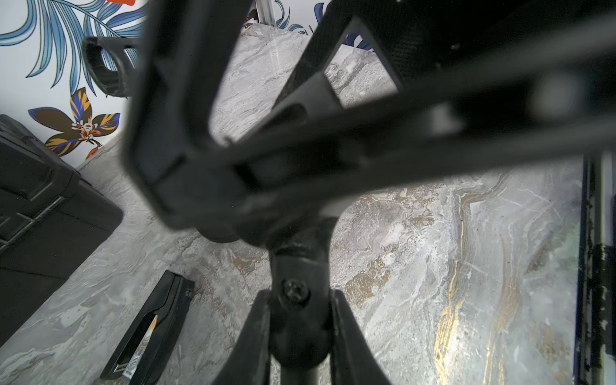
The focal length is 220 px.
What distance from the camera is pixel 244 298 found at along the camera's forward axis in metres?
0.263

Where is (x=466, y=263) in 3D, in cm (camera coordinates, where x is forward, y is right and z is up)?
(25.8, 19.6, -9.2)

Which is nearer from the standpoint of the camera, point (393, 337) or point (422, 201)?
point (393, 337)

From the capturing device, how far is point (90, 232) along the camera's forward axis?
29.5cm

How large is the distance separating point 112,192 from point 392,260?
0.450 m

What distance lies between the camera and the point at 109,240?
0.319 metres

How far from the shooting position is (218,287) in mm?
272

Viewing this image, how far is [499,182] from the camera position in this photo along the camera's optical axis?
30.4 cm

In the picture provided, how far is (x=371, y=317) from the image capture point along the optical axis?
0.793 feet

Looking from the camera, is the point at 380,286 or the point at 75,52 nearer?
the point at 380,286

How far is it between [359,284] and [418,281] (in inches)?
2.73

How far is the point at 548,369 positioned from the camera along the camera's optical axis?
8.17 inches

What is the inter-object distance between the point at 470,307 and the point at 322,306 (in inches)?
10.24

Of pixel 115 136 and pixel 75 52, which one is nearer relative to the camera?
pixel 75 52

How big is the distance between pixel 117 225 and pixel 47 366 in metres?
0.160

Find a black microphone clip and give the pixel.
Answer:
(295, 267)

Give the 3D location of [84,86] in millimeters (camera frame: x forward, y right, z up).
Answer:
(385, -393, 161)

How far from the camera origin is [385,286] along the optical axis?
255 millimetres
